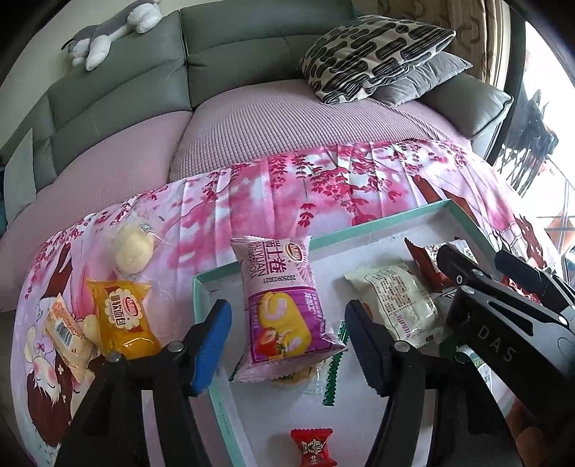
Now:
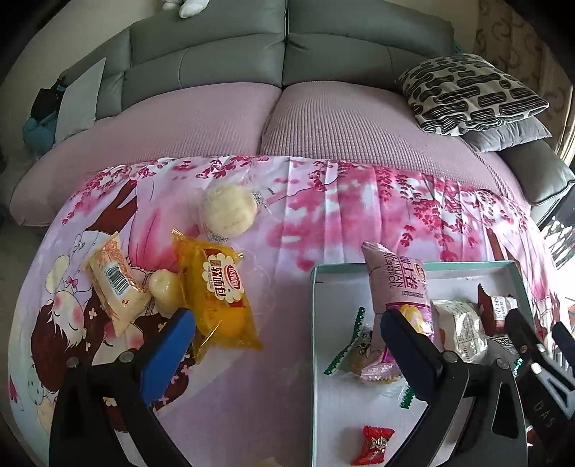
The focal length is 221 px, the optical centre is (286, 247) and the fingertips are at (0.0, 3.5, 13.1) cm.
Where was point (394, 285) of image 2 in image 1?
[255, 275]
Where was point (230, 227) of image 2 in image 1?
[132, 262]
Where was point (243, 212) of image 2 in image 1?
[137, 245]
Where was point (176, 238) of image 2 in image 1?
[90, 285]
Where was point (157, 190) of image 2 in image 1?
[84, 246]
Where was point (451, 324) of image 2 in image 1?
[373, 295]
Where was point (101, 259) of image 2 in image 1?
[51, 320]
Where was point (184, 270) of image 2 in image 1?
[99, 310]
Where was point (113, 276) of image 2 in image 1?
[61, 331]
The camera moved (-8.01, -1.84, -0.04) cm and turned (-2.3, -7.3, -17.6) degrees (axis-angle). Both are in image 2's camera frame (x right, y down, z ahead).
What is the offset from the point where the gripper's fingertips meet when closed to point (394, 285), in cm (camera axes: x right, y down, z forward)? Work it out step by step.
In image 1: (255, 275)
Lens distortion: too large to triangulate
Estimated depth: about 13.8 cm
Right of the camera: about 7.5 cm
Down from the camera: about 2.7 cm
From the fingertips = (right, down, depth) - fingertips = (7.5, 2.7, 13.8) - (0.0, 3.5, 13.1) = (7.5, -0.8, 0.7) cm
Would closing now pinch that exact spot? no
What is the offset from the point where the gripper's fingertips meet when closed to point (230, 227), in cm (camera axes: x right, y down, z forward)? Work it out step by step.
In image 1: (132, 262)
Lens distortion: too large to triangulate
Estimated depth: about 21.5 cm
Right of the camera = (x - centre x) * depth / focal length = (230 - 286) * 21.5 / 221 = -5.4 cm
Down from the camera = (y - centre y) * depth / focal length = (227 - 247) * 21.5 / 221 = -1.9 cm
From the fingertips = (right, down, depth) - fingertips = (-5.4, -1.9, 21.5) - (0.0, 3.5, 13.1) = (-5.4, -5.4, 8.4) cm
Would closing now pinch that exact spot? no
